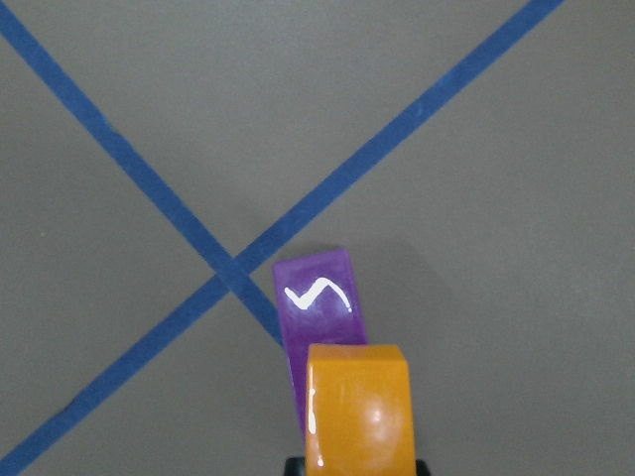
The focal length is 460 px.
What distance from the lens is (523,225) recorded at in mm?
197

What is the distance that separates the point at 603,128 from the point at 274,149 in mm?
142

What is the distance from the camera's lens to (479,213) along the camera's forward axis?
19.8 cm

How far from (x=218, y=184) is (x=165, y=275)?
4.6 centimetres

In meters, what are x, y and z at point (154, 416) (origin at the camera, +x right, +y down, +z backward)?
(-0.072, 0.079, -0.201)

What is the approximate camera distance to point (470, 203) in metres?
0.20

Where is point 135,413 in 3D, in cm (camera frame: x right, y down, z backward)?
(-8.0, 7.8, -20.1)

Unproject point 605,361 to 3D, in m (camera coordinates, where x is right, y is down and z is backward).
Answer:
(0.124, 0.054, -0.197)

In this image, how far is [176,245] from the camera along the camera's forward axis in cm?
20.0

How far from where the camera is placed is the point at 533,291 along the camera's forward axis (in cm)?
19.8

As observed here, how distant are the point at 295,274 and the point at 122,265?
0.08 metres

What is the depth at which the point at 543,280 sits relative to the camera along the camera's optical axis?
0.20 m

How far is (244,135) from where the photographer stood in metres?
0.20

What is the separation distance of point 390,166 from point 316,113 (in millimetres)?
39

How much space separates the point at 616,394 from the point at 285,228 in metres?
0.16

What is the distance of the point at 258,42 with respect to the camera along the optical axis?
7.81 inches

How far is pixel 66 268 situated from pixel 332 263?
118 mm

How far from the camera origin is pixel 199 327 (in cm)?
20.0
